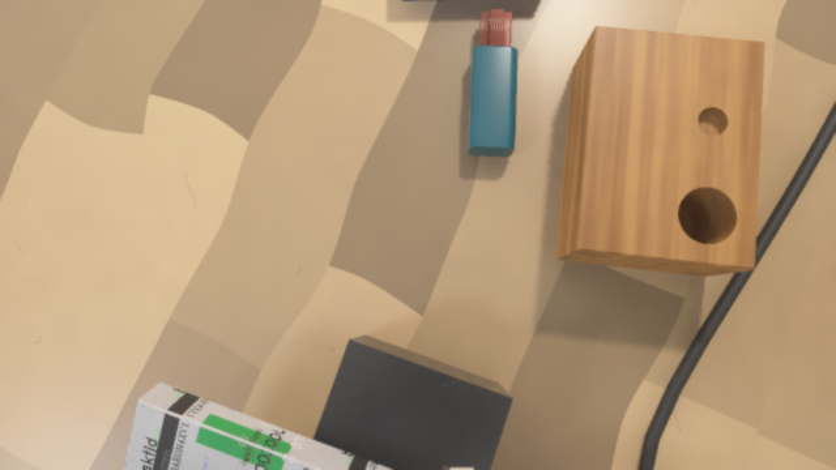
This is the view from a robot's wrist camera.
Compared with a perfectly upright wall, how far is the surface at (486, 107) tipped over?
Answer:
90 degrees
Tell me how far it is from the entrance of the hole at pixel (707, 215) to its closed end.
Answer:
3.2 cm
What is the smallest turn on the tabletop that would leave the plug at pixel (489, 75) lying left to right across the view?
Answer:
87 degrees
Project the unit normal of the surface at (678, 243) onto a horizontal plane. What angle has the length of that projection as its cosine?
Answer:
90 degrees
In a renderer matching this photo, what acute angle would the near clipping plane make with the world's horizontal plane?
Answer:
8 degrees
